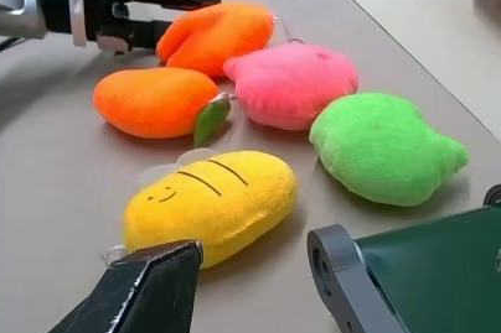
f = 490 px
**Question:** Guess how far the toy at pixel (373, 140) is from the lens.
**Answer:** 0.307 m

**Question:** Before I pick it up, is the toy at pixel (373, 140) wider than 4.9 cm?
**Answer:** yes

